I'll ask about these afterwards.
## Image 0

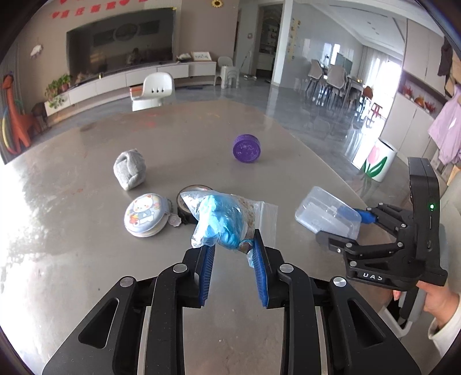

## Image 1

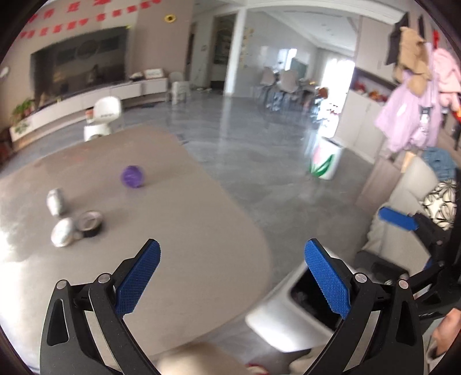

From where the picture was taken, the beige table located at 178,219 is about 11 inches away.
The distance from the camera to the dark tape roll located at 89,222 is 9 inches.
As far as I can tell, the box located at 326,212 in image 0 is 8 inches from the camera.
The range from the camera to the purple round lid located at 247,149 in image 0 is 11 inches.
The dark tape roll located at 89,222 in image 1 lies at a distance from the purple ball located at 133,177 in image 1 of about 5 inches.
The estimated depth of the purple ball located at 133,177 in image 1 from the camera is 12 inches.
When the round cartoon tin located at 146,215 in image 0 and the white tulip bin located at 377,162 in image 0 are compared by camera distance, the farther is the white tulip bin.
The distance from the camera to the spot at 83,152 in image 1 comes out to 16 inches.
